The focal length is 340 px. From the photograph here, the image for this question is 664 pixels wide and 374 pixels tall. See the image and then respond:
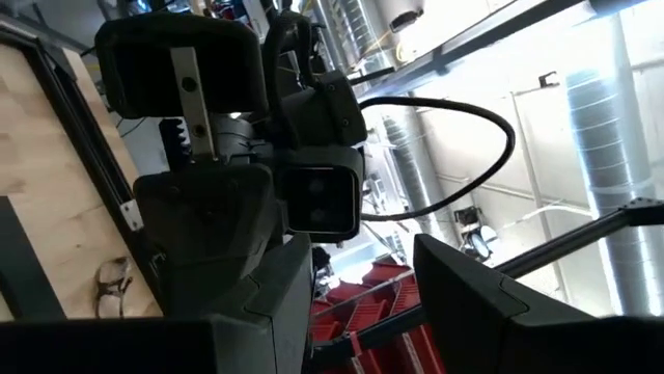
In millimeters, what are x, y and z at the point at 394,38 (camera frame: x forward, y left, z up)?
(4476, -800, 2026)

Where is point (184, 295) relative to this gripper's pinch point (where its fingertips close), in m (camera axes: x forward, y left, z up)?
(0.027, 0.072, -0.024)

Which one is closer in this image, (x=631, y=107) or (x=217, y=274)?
(x=217, y=274)

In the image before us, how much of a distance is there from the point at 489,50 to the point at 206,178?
2109 mm

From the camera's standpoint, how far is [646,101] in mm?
1848

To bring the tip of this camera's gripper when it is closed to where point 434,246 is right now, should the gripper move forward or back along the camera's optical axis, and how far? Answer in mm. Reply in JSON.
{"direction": "back", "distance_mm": 18}

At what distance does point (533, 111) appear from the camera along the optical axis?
2805 mm

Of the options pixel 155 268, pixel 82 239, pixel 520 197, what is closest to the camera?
pixel 82 239

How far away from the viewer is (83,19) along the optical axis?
2597mm

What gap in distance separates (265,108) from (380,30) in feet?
16.115

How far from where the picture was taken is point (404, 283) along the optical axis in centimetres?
243.2

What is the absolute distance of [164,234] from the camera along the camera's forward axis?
0.155m

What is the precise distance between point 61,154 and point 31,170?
0.087 m

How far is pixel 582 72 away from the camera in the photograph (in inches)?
69.30

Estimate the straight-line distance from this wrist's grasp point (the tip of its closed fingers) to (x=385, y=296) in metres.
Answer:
2.364

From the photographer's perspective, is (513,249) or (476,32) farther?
(513,249)

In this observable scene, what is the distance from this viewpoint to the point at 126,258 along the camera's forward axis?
570mm

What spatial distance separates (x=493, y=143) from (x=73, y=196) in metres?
3.595

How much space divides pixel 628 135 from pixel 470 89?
6.242ft

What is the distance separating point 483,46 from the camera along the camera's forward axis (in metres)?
1.855

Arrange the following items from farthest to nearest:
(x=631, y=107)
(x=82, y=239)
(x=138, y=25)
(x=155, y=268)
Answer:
(x=631, y=107) → (x=155, y=268) → (x=82, y=239) → (x=138, y=25)

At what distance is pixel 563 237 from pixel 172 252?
85.0 cm

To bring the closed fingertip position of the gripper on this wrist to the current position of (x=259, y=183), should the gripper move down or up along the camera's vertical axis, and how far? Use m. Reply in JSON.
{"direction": "up", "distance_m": 0.023}

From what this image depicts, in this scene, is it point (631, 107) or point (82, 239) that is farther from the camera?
point (631, 107)

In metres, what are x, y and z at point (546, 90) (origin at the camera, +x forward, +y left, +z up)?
(2.612, -1.657, 0.782)

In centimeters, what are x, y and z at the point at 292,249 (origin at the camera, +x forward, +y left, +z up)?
(8.8, 1.1, -1.5)

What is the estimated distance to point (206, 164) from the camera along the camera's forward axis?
16.0cm
